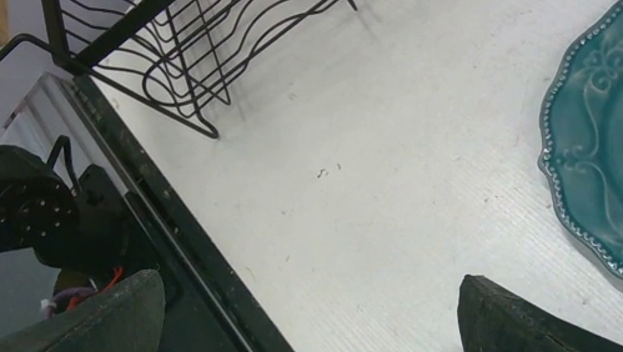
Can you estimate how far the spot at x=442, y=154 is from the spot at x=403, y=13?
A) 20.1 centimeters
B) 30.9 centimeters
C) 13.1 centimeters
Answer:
C
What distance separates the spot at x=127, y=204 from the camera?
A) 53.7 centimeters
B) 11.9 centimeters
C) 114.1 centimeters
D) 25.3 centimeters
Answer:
A
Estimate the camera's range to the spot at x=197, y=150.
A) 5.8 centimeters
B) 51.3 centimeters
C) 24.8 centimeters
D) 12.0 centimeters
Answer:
B
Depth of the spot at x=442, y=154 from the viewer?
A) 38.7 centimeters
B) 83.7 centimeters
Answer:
A
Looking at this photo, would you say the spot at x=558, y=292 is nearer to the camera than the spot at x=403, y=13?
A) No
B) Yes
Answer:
B
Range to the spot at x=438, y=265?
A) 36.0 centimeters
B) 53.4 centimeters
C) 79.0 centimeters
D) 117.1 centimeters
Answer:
A
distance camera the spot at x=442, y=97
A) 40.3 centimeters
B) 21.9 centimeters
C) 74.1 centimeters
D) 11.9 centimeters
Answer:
A
